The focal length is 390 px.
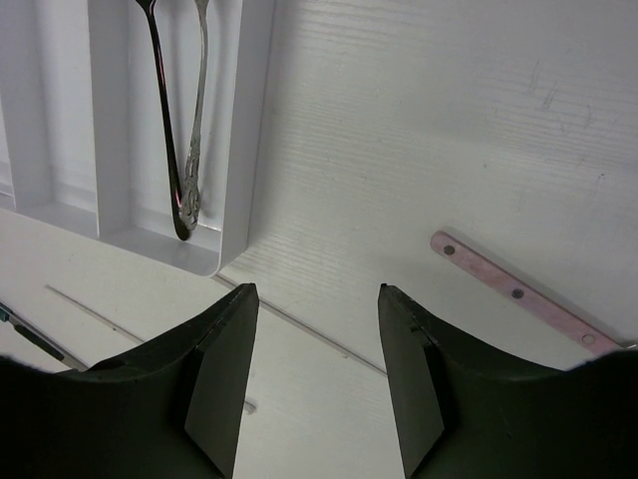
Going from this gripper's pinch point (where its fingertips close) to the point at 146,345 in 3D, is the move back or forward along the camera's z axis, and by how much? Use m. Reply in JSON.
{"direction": "back", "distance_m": 0.061}

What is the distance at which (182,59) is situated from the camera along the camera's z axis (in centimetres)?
24.7

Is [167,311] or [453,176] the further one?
[167,311]

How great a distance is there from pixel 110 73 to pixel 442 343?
265 mm

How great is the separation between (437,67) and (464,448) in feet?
0.633

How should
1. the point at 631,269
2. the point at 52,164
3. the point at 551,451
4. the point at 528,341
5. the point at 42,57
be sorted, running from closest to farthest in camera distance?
1. the point at 551,451
2. the point at 631,269
3. the point at 528,341
4. the point at 42,57
5. the point at 52,164

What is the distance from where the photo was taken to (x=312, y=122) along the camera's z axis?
9.34 inches

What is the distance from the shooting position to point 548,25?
185mm

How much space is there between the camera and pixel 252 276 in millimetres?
290

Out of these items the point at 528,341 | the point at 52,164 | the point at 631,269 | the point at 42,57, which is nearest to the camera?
the point at 631,269

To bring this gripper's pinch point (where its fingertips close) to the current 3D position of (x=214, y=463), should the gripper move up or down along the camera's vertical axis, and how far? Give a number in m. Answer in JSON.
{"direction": "down", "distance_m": 0.033}

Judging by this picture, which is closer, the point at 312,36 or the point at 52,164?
the point at 312,36

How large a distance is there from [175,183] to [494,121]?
0.667 ft

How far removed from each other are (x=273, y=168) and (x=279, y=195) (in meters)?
0.018

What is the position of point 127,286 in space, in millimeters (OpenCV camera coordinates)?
(-163, 42, 337)

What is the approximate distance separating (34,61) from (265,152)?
192 mm

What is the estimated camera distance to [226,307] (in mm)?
114

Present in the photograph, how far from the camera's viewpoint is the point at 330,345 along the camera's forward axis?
11.31 inches

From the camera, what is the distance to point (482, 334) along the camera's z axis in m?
0.246

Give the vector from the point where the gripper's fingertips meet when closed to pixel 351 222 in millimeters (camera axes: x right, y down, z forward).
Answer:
(23, -31, 101)

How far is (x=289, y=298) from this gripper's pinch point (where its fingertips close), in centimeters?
14.0

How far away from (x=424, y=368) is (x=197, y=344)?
0.162ft

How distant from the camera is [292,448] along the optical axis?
33.5cm

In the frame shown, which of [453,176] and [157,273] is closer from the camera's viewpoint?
[453,176]

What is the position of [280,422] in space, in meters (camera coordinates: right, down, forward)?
(-0.029, 0.156, 0.330)

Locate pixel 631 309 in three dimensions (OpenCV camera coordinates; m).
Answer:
(0.174, 0.039, 0.213)

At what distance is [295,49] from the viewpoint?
8.91 inches
